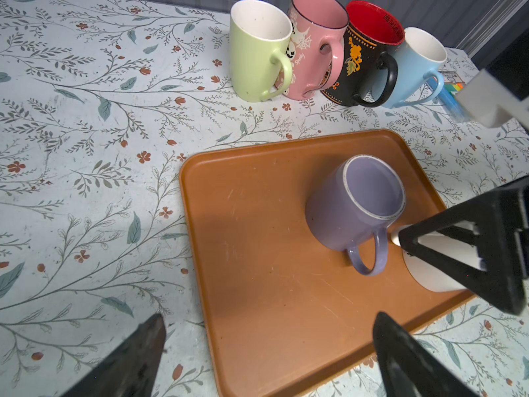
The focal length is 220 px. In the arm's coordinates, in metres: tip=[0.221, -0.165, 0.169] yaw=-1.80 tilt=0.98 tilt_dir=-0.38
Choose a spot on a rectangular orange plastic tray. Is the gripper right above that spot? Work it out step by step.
Rectangular orange plastic tray: at (291, 308)
Where the gripper would land: (234, 328)
Gap right in the image ≈ 0.063 m
Gap up in the image ≈ 0.018 m
Image right, in the arm's axes = (cos(yaw), sin(yaw)) = (cos(-1.80), sin(-1.80)) = (-0.227, -0.974)
Image up, in the arm's axes = (-sin(yaw), cos(yaw)) = (0.974, -0.227)
Move = gap right · image right + gap up · image up = 0.063 · (-0.227, -0.974) + 0.018 · (0.974, -0.227) = (0.003, -0.065) m
Target = tip + move = (0.221, -0.165) + (0.003, -0.065) = (0.224, -0.230) m
Length of the move = √(0.003² + (-0.065)²) = 0.065 m
Lined up (within 0.02 m)? 0.065 ≥ 0.02, so no
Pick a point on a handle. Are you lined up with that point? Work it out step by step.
Handle: at (382, 233)
Where the gripper would land: (234, 328)
Gap right in the image ≈ 0.142 m
Gap up in the image ≈ 0.078 m
Image right, in the arm's axes = (cos(yaw), sin(yaw)) = (cos(-1.80), sin(-1.80)) = (-0.227, -0.974)
Image up, in the arm's axes = (-sin(yaw), cos(yaw)) = (0.974, -0.227)
Move = gap right · image right + gap up · image up = 0.142 · (-0.227, -0.974) + 0.078 · (0.974, -0.227) = (0.044, -0.156) m
Target = tip + move = (0.221, -0.165) + (0.044, -0.156) = (0.265, -0.321) m
Length of the move = √(0.044² + (-0.156)²) = 0.162 m
Lined up (within 0.02 m)? 0.162 ≥ 0.02, so no
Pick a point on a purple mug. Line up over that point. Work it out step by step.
Purple mug: at (338, 201)
Where the gripper would land: (234, 328)
Gap right in the image ≈ 0.097 m
Gap up in the image ≈ 0.109 m
Image right, in the arm's axes = (cos(yaw), sin(yaw)) = (cos(-1.80), sin(-1.80)) = (-0.227, -0.974)
Image up, in the arm's axes = (-sin(yaw), cos(yaw)) = (0.974, -0.227)
Move = gap right · image right + gap up · image up = 0.097 · (-0.227, -0.974) + 0.109 · (0.974, -0.227) = (0.084, -0.119) m
Target = tip + move = (0.221, -0.165) + (0.084, -0.119) = (0.305, -0.284) m
Length of the move = √(0.084² + (-0.119)²) = 0.146 m
Lined up to begin with (within 0.02 m)? 0.146 ≥ 0.02, so no
